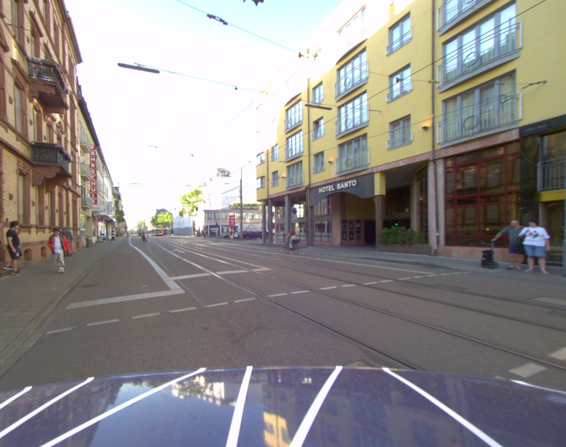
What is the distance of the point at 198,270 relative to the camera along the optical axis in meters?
10.6

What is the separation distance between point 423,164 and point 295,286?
11.9 metres

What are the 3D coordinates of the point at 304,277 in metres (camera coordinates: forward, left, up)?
(9.33, -0.69, -1.88)

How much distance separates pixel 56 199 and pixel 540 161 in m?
23.8

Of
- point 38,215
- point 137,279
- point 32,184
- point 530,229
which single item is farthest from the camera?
point 38,215

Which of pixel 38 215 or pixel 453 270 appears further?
pixel 38 215

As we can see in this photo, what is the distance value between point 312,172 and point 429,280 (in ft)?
48.9

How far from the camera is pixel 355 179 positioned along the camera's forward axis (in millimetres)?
18729

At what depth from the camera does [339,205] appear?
24078 millimetres

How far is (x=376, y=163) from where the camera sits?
17.2 metres

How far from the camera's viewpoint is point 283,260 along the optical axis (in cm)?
1424

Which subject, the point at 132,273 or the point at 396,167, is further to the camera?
the point at 396,167

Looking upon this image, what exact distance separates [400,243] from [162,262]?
13393 mm

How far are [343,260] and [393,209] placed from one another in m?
11.4

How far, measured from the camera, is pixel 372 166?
684 inches

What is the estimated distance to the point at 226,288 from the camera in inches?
290

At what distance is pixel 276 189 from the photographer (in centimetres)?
2757

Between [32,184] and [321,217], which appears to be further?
[321,217]

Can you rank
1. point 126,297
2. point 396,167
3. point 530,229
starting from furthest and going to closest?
point 396,167 → point 530,229 → point 126,297

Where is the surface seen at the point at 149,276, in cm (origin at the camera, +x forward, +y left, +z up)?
(955, 515, -205)

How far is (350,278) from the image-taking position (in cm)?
912

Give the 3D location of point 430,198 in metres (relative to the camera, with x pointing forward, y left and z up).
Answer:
(14.72, -7.45, 1.21)

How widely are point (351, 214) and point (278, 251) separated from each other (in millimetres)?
8220
